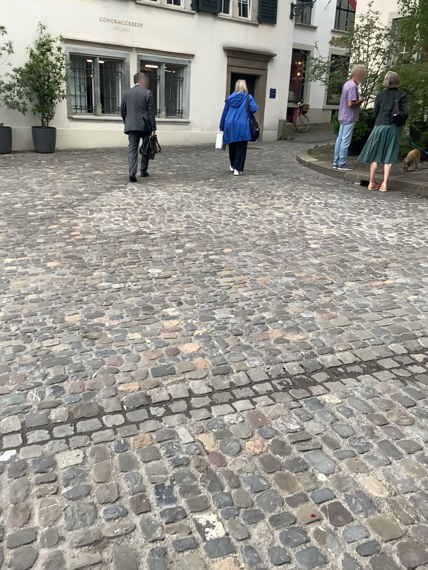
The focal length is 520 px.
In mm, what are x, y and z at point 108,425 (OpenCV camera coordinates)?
(-464, 618, 2268)

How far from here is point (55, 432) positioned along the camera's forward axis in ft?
7.26

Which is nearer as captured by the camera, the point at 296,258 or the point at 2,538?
the point at 2,538

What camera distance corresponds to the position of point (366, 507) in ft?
5.88

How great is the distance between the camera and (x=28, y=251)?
4.58 meters

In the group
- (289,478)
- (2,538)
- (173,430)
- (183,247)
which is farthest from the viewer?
(183,247)

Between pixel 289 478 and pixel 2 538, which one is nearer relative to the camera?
pixel 2 538

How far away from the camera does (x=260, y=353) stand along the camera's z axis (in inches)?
114

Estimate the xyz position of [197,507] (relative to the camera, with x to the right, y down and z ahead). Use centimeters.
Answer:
(-6, 78, 180)

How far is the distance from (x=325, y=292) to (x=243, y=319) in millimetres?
780

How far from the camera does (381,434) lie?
2195 mm

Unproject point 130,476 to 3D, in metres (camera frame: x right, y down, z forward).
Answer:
(-0.32, 0.72, 1.95)

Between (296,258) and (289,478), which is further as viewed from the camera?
(296,258)

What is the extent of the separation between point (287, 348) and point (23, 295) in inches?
75.7

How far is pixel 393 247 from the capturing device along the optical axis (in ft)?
15.9

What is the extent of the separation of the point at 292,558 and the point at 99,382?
52.8 inches

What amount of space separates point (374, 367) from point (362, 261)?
1.83 meters

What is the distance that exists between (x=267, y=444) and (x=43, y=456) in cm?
91

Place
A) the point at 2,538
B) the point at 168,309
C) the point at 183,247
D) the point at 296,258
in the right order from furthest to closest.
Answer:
the point at 183,247 → the point at 296,258 → the point at 168,309 → the point at 2,538

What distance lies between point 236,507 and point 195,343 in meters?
1.28

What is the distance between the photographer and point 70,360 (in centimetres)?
279

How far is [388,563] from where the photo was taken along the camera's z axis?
5.20ft

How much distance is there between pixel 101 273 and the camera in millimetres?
4090
